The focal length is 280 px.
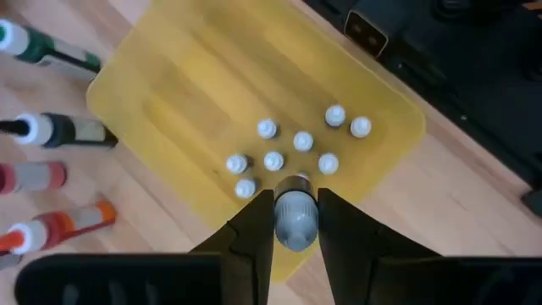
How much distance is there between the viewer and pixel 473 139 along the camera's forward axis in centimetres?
25.5

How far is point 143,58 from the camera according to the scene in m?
0.29

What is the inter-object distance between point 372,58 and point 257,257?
0.26 meters

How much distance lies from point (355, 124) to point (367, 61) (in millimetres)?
79

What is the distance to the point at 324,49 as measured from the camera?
281 mm

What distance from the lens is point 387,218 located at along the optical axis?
10.62 inches

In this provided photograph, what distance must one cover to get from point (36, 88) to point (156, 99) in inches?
6.89

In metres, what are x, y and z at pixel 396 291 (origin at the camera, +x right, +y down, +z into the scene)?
(0.023, 0.026, 0.051)

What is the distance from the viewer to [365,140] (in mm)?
273

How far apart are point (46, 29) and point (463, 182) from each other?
1.686 feet

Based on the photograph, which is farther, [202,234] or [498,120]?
[202,234]

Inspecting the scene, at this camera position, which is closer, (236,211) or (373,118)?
(373,118)

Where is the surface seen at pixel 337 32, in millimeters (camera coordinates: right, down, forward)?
(65, -125, 278)

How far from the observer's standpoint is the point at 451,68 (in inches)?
10.03

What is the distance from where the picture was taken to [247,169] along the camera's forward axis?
0.30 m

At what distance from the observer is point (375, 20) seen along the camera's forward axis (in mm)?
221

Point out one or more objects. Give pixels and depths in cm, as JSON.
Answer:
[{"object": "tiny white-capped food coloring bottle", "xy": [295, 215], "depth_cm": 9.9}]
